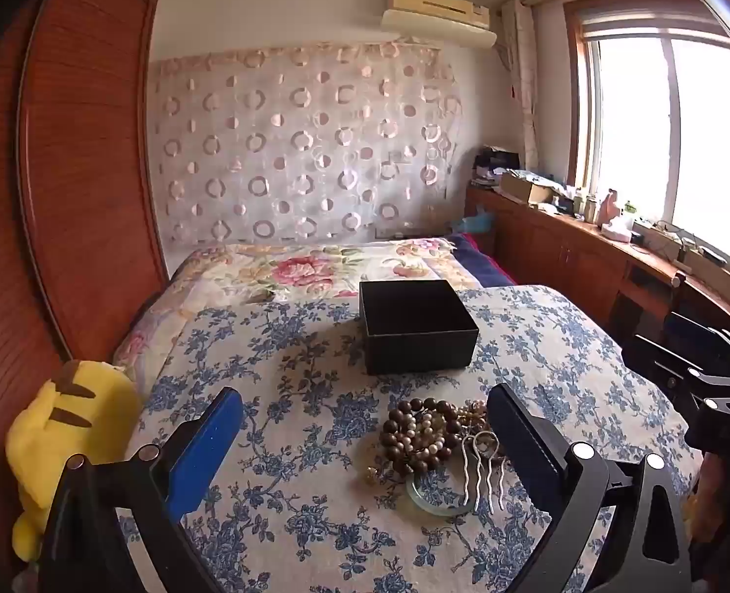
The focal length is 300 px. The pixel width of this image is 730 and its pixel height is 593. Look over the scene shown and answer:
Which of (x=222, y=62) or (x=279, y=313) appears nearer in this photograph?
(x=279, y=313)

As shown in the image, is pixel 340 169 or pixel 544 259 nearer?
pixel 544 259

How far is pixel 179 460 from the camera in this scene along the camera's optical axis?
0.060m

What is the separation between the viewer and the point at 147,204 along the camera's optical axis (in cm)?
100.6

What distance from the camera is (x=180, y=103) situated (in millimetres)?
1513

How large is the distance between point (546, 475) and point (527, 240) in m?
1.919

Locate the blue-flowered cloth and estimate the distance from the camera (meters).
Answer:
[277, 460], 0.238 meters

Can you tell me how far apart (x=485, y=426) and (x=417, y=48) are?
7.965 feet

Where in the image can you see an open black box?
(417, 330)

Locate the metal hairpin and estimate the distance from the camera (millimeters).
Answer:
[480, 464], 230 millimeters

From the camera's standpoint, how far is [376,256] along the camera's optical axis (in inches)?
55.95

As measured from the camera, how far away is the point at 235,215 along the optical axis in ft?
6.590

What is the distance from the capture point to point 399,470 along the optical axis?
223 mm

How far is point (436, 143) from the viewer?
2029 mm

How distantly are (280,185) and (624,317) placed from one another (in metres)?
2.301

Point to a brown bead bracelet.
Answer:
[410, 432]

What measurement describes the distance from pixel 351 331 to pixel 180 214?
6.907ft

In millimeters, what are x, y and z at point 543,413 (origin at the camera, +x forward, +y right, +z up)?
(277, 200, -130)

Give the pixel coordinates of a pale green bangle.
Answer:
(436,503)

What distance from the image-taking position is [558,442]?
2.55 inches

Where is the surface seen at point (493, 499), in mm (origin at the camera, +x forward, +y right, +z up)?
(198, 110, -173)
